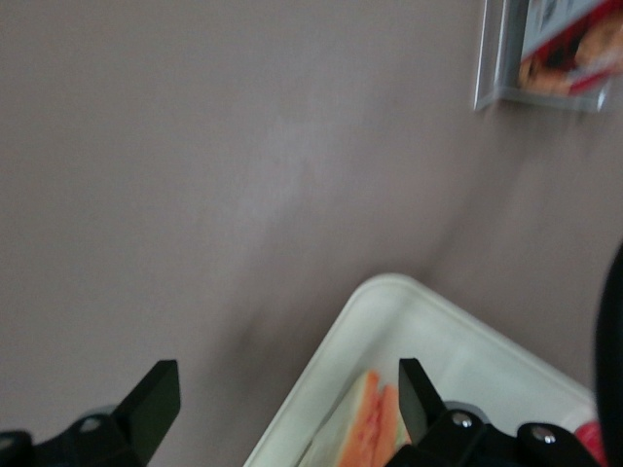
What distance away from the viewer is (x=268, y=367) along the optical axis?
28.1cm

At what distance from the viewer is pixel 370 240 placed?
28.3cm

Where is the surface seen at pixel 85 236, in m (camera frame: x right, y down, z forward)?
(-0.171, 0.002, 0.276)

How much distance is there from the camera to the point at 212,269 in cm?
27.9

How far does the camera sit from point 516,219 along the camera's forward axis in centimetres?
28.7

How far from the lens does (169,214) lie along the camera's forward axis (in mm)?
278

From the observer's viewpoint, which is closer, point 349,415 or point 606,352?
point 349,415

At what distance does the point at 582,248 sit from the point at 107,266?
36.2 centimetres

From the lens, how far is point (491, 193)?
0.286m

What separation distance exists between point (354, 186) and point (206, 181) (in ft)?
0.362

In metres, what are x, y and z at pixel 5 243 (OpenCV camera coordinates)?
(-0.229, 0.007, 0.274)

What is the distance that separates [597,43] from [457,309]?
184mm

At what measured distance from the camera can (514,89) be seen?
0.910ft

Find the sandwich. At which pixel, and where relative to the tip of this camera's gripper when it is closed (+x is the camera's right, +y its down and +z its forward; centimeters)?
(375,428), offset (5.1, 8.3, 10.7)

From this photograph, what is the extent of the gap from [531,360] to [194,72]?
33.5 centimetres

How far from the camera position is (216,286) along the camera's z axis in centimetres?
27.9
